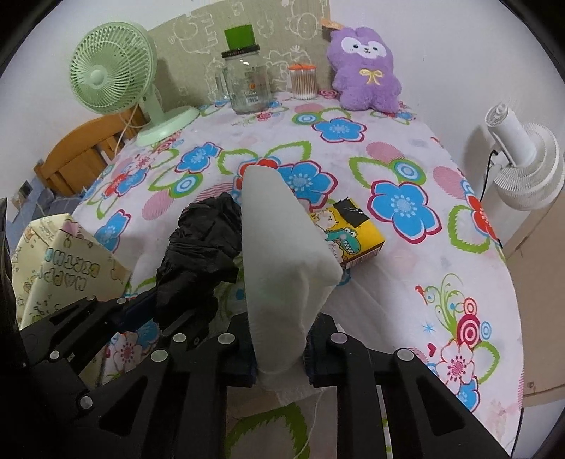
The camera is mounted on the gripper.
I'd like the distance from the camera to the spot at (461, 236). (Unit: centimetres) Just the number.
16.3

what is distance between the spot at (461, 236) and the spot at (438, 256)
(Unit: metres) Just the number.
0.045

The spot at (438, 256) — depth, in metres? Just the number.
0.157

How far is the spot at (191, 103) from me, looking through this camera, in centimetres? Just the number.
47.5

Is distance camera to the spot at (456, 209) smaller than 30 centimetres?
yes

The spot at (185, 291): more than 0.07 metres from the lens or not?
yes

